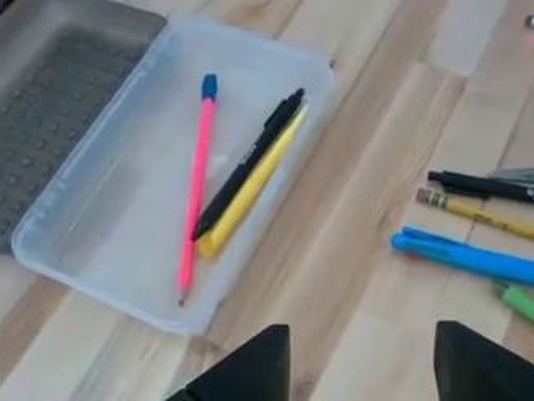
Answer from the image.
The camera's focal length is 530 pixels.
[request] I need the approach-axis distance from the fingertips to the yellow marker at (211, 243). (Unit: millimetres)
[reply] It's 225 mm.
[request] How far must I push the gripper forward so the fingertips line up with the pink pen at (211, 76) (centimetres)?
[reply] About 32 cm along the axis.
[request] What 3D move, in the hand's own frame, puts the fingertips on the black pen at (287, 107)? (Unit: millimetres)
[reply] Go 33 mm to the left, 28 mm up and 298 mm forward.
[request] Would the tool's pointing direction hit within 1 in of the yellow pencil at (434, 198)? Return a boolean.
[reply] false
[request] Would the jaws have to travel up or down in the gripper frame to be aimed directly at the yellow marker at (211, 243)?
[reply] Move the gripper down.
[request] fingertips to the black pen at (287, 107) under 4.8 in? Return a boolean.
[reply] false
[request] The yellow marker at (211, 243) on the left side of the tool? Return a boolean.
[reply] true
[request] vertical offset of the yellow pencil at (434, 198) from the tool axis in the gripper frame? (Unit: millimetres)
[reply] It's 27 mm down in the gripper's frame.
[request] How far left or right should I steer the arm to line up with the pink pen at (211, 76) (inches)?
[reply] Approximately 4 in to the left.
